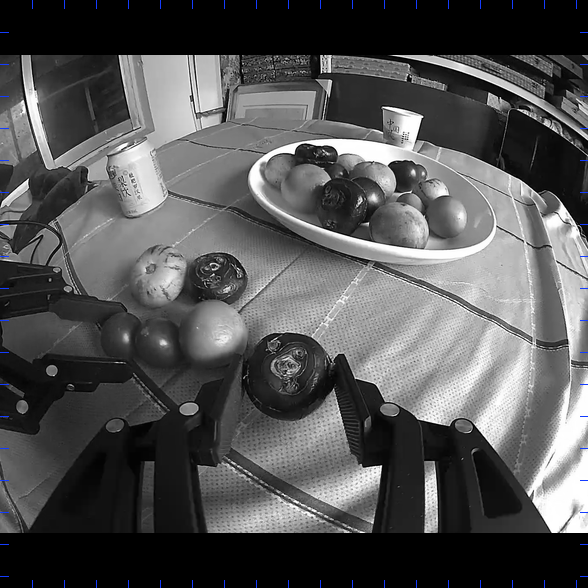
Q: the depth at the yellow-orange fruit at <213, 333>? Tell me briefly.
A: I'd estimate 12cm.
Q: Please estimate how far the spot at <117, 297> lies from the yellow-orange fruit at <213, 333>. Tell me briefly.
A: Looks like 12cm.
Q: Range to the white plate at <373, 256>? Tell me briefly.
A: Roughly 16cm from the viewpoint.
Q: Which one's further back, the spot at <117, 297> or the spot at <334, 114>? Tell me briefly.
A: I think the spot at <334, 114>.
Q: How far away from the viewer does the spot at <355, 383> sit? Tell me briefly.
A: Close to 9cm.
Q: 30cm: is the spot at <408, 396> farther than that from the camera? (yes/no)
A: no
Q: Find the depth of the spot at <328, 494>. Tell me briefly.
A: Looks like 9cm.
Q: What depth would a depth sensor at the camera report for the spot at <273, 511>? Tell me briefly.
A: Close to 9cm.
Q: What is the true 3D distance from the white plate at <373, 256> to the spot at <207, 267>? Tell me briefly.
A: I get 11cm.
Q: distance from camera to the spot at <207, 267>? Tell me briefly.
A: Estimated at 16cm.
